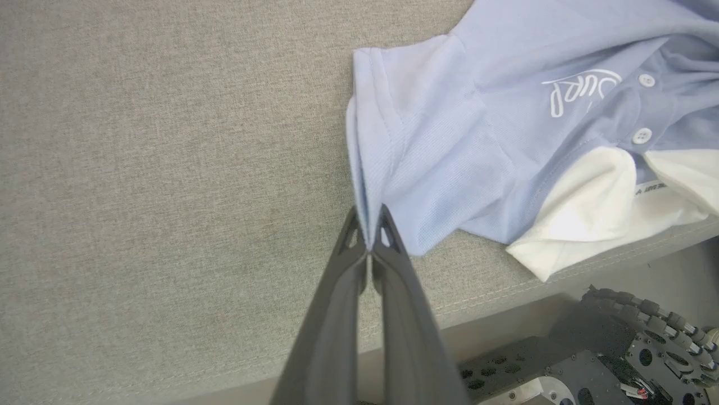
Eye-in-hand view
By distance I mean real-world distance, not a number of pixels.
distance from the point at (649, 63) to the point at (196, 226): 0.35 m
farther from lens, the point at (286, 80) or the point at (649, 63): the point at (649, 63)
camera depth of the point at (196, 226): 0.16 m
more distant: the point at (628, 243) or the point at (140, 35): the point at (628, 243)
